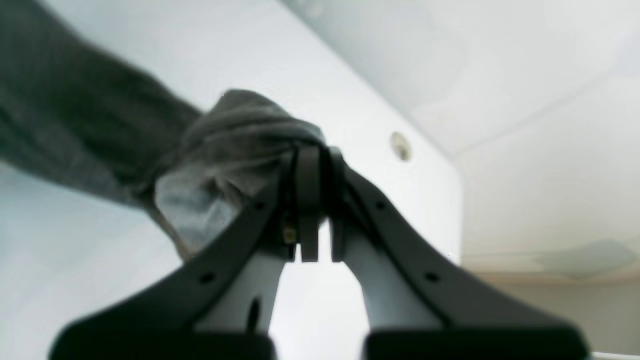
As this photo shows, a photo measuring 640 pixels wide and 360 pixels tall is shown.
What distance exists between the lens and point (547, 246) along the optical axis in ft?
2.970

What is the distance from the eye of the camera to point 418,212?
516 mm

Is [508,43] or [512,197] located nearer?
[508,43]

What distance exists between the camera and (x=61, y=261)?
8.43 inches

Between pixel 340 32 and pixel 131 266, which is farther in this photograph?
pixel 340 32

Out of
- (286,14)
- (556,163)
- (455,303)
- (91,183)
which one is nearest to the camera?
(455,303)

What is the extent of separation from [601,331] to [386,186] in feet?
3.556

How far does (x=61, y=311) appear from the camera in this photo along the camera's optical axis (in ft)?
0.676

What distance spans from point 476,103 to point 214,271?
0.660 m

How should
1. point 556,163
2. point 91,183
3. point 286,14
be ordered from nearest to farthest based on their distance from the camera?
point 91,183 < point 286,14 < point 556,163

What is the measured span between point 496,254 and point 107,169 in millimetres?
1219

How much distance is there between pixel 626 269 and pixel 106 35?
1.421 metres

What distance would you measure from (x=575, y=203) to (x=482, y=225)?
10.18 inches

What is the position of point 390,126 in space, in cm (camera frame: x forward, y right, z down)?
(53.5, 13.7, -10.5)

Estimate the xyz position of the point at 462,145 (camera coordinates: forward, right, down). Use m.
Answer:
(0.680, 0.355, -0.087)

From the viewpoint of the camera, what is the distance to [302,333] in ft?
1.047

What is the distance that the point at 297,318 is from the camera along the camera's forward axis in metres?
0.321

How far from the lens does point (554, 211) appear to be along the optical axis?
768 millimetres

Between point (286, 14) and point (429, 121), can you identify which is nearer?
point (286, 14)

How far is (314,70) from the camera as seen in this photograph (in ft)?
1.476

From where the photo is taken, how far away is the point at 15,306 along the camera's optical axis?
19.2cm

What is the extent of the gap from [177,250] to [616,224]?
3.463 ft

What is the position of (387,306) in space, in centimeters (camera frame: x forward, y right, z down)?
(7.1, 1.8, 3.3)
